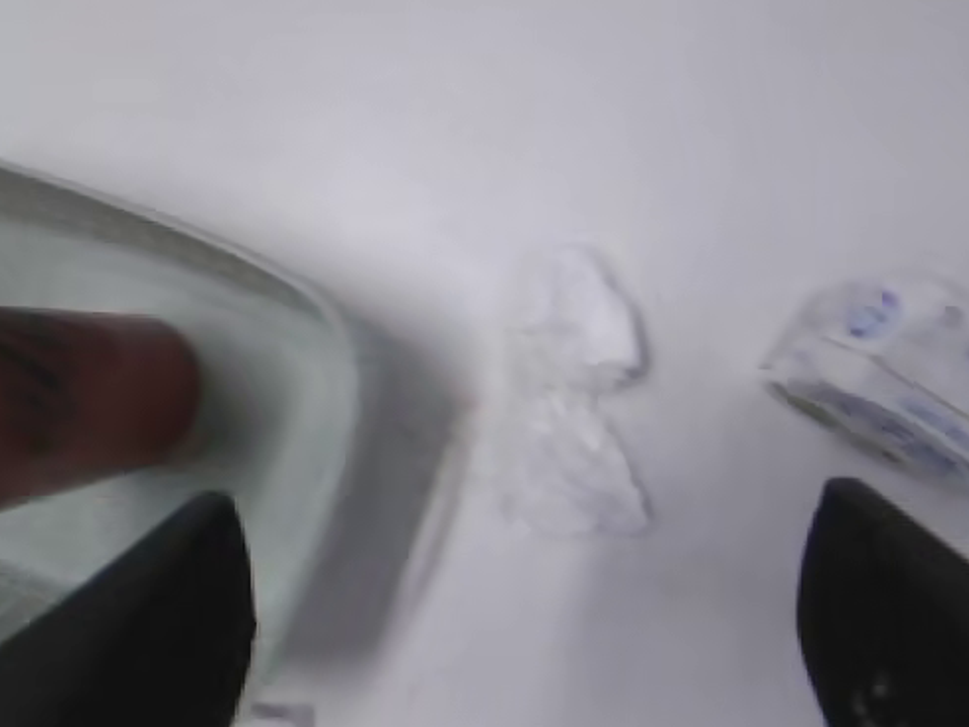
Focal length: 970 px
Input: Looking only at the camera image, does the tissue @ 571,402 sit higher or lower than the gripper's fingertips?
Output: higher
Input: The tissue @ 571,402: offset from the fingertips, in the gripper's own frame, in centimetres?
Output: 1.7 to the right / 7.3 down / 19.2 forward
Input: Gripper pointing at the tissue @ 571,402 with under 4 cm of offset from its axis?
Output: no
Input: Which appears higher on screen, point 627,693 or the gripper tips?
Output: the gripper tips
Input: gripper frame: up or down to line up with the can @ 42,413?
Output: down
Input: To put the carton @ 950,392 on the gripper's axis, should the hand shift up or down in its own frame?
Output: down
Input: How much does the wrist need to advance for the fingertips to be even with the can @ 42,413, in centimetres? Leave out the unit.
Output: 12.0
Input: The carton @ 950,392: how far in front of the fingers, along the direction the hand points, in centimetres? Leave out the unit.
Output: 11.0
